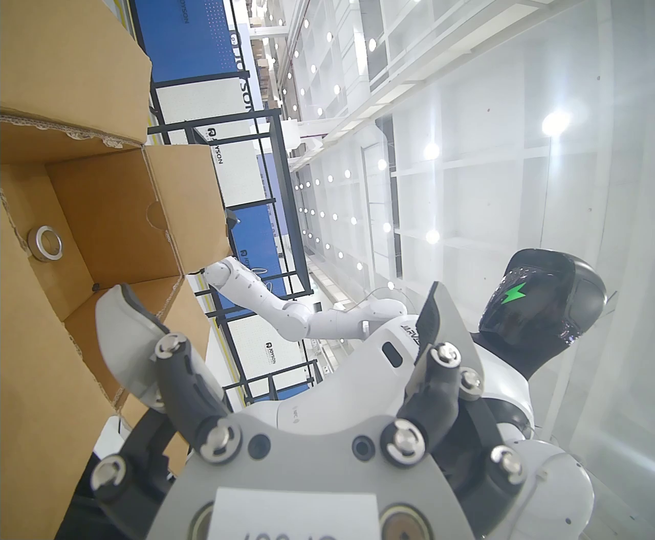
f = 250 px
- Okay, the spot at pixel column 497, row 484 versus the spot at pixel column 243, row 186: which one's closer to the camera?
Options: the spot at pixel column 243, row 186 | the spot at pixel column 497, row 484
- the spot at pixel column 497, row 484
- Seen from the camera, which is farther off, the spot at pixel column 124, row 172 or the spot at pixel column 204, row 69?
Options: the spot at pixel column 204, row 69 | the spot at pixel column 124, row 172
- the spot at pixel column 204, row 69
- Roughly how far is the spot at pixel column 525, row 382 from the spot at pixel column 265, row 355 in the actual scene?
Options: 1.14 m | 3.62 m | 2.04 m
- 3.62 m
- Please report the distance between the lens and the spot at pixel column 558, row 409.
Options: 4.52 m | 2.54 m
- 2.54 m
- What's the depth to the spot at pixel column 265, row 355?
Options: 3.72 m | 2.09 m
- 3.72 m
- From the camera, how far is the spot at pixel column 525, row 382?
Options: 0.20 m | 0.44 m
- 0.44 m
